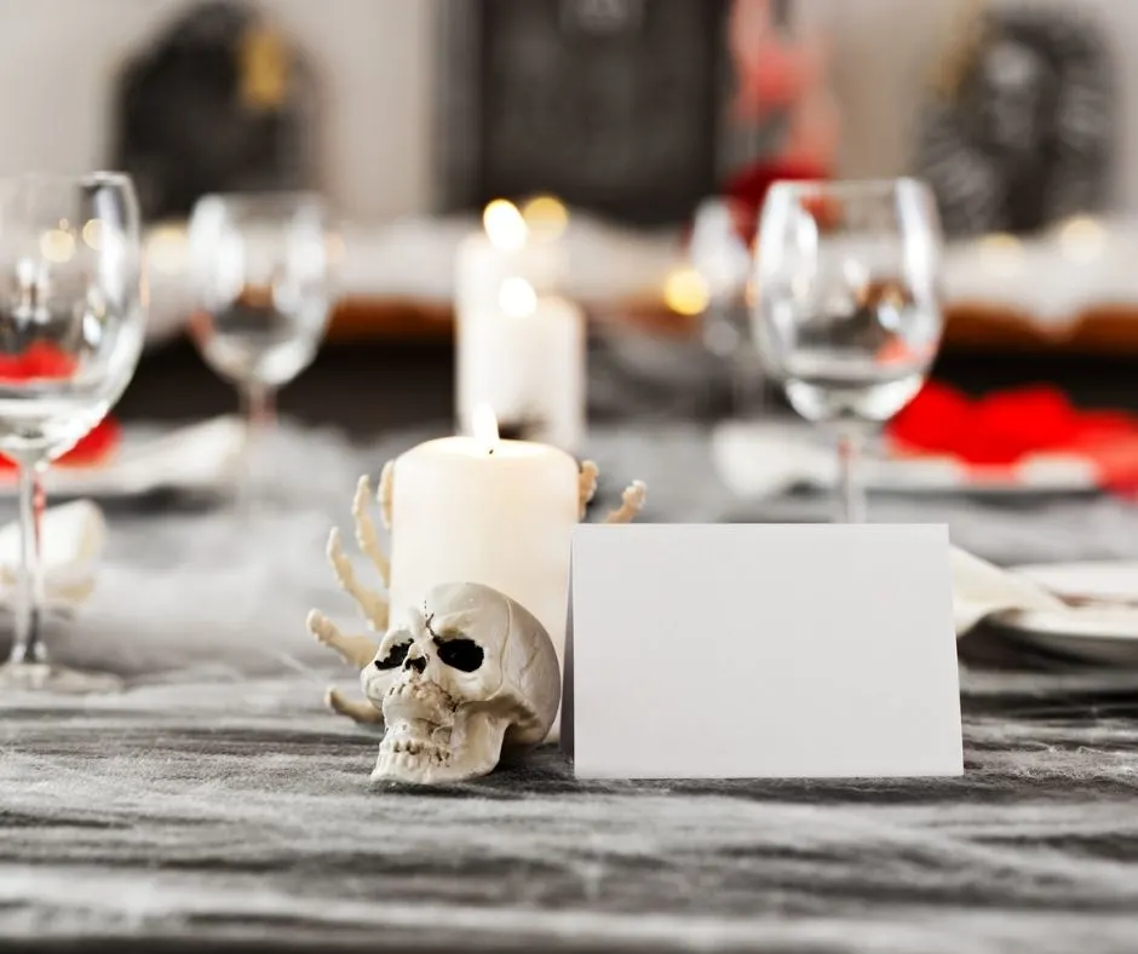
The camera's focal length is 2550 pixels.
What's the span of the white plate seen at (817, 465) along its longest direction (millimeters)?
Best guess, 219 mm.
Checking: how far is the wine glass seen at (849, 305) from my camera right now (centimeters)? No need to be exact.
About 107 cm from the camera.
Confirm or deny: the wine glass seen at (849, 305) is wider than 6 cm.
yep
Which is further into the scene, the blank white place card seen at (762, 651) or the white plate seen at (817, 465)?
The white plate lies farther out.
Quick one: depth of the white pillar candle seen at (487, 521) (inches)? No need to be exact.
The white pillar candle seen at (487, 521) sits about 33 in away.
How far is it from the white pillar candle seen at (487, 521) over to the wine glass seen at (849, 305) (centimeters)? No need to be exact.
Approximately 29 cm.
